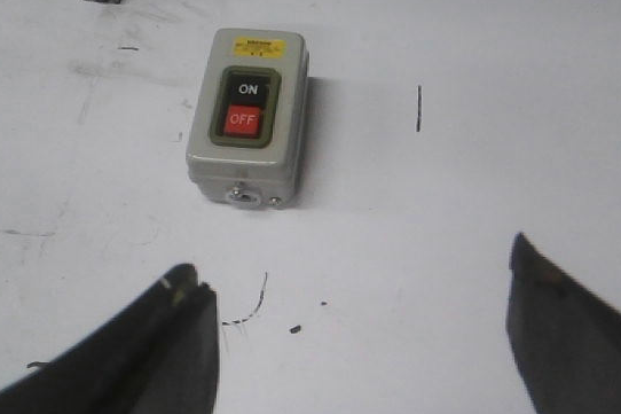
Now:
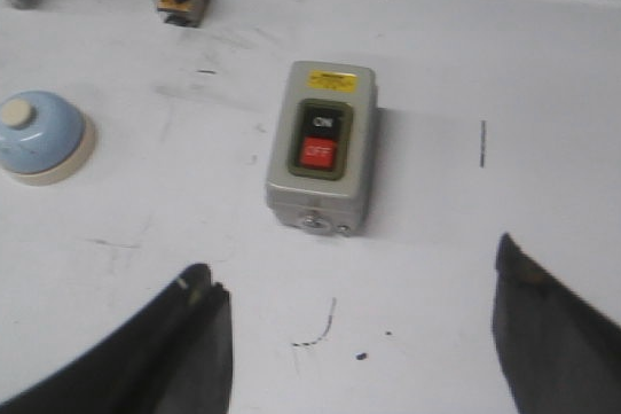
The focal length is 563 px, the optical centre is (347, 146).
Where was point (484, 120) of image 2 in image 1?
[419, 86]
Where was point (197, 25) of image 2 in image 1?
[119, 1]
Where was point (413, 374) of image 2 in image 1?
[350, 346]
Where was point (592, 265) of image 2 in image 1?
[532, 225]
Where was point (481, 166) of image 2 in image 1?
[417, 131]
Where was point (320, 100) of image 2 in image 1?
[245, 67]
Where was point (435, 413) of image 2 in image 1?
[374, 385]
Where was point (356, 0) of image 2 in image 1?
out of view
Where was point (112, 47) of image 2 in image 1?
[27, 26]
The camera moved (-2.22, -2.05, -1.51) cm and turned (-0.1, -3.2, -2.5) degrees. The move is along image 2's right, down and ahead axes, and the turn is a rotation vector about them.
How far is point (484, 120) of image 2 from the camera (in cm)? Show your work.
In image 1: (419, 86)
Lens distortion: small
Without the rotation = (419, 86) rotated by (0.1, 3.2, 2.5) degrees = (454, 88)
Disparity in y = 88 - 120 = -32 px
Pixels from centre = 88 - 146 = -58 px
Depth = (focal length · move down - pixels from centre · move ahead) / disparity = (563 · (-2.05) - (-58) · (-1.51)) / (-32) = (-1154.15 - 87.58) / (-32) = -1241.73 / (-32) = 38.8 cm
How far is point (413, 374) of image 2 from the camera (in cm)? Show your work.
In image 1: (350, 346)
Lens distortion: small
Without the rotation = (350, 346) rotated by (0.1, 3.2, 2.5) degrees = (373, 346)
Disparity in x = 373 - 413 = -40 px
Pixels from centre = 373 - 347 = 26 px
Depth = (focal length · move right - pixels from centre · move ahead) / disparity = (563 · (-2.22) - 26 · (-1.51)) / (-40) = (-1249.86 - (-39.26)) / (-40) = -1210.6 / (-40) = 30.3 cm
